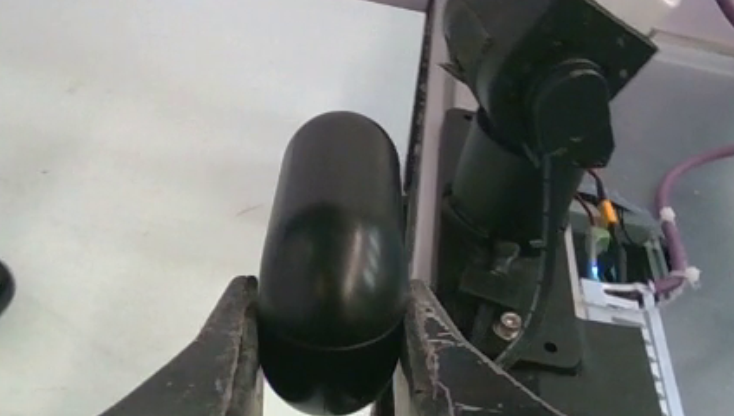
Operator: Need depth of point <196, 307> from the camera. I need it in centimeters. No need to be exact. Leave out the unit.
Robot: 34
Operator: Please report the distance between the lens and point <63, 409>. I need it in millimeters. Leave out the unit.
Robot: 290
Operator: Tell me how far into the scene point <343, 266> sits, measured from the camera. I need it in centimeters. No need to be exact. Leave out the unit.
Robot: 11
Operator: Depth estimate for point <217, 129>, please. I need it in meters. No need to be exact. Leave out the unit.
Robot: 0.45
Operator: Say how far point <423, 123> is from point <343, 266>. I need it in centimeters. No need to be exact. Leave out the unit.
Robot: 38
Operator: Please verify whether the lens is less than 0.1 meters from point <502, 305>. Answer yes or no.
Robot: no
